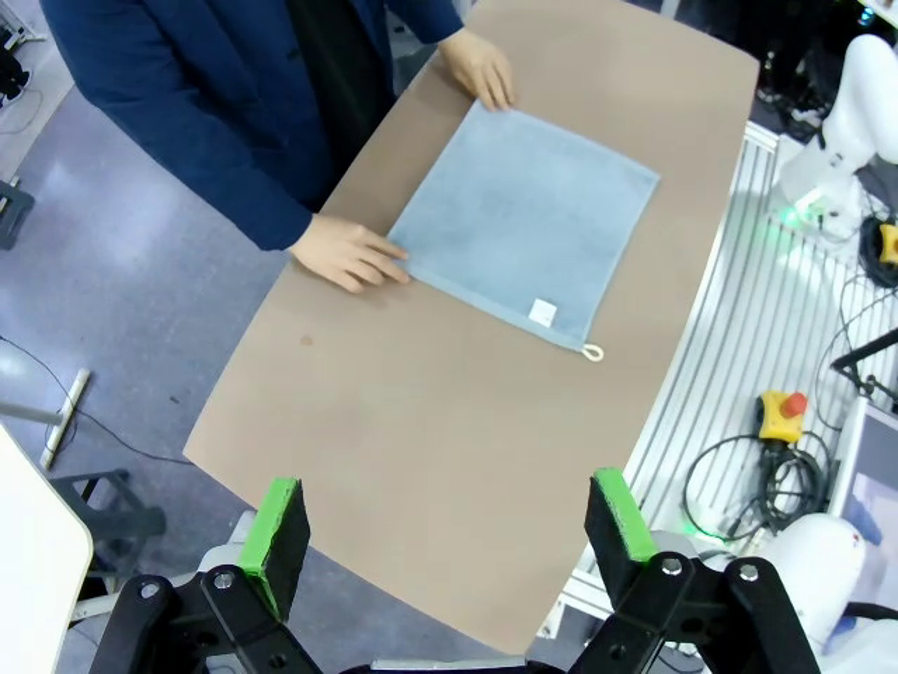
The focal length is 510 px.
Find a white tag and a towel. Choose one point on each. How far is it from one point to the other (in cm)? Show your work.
White tag: at (543, 311), depth ≈ 72.5 cm
Towel: at (526, 226), depth ≈ 76.0 cm
Difference in the image plane ≈ 13.3 cm
Depth difference = 76.0 − 72.5 = 3.5 cm
Distance = √(difference in the image plane² + depth difference²) = √(13.3² + 3.5²) = 13.8 cm
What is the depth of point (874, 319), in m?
0.80
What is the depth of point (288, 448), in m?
0.71
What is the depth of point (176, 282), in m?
1.83
